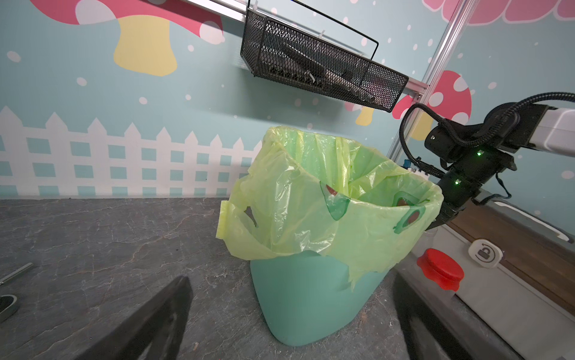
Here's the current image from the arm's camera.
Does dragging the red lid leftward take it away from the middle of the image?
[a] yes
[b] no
[b] no
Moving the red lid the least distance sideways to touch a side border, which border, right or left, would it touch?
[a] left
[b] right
[b] right
